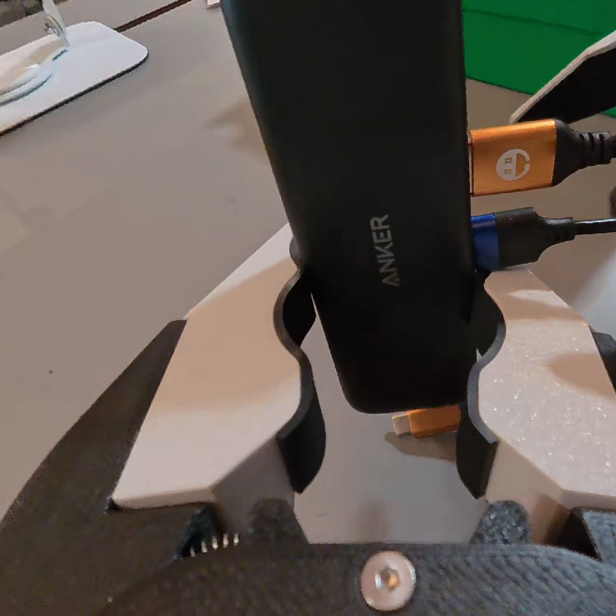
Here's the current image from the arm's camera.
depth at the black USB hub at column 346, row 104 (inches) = 3.2
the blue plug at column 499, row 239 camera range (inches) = 3.9
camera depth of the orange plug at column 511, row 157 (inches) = 3.6
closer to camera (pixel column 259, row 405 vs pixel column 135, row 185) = pixel column 259, row 405
